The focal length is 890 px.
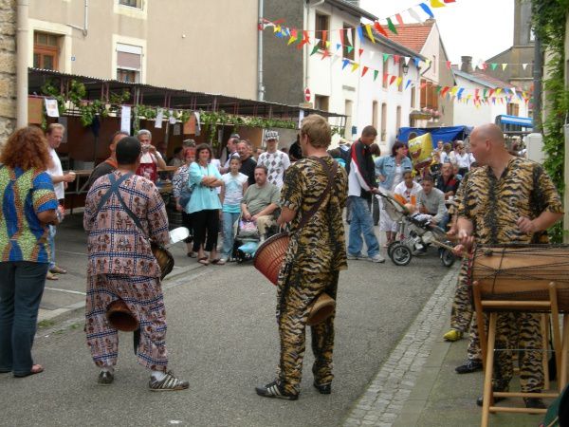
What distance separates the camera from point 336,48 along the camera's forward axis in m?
35.3

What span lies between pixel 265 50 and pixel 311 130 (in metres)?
27.4

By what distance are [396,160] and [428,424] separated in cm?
1098

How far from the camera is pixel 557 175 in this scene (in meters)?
10.2

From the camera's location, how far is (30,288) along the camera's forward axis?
6660mm

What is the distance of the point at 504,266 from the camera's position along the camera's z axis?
16.3ft

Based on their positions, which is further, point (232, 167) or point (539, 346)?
point (232, 167)

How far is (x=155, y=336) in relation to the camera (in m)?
6.41

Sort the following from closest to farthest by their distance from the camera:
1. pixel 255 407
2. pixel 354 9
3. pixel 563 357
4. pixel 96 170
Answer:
pixel 563 357, pixel 255 407, pixel 96 170, pixel 354 9

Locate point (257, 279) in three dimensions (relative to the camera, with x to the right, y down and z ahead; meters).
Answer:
(-0.36, 0.88, 11.88)

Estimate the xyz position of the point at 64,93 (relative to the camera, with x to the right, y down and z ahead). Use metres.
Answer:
(-3.35, -1.82, 13.55)

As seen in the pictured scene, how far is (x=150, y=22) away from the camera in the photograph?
21734 millimetres

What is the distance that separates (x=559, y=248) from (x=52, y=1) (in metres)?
15.7

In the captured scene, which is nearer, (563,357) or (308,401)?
(563,357)

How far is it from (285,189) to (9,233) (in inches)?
83.5

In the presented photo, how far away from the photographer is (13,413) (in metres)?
5.94

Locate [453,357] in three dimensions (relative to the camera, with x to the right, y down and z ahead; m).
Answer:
(1.44, 1.23, 7.61)

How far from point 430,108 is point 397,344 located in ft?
147

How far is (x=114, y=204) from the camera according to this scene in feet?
20.5

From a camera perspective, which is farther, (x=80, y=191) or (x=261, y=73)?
(x=261, y=73)

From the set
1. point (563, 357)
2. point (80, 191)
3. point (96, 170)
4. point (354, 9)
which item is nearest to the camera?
point (563, 357)

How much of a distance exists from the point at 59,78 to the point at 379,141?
30.1 meters

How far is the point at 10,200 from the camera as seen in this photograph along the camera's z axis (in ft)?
21.6
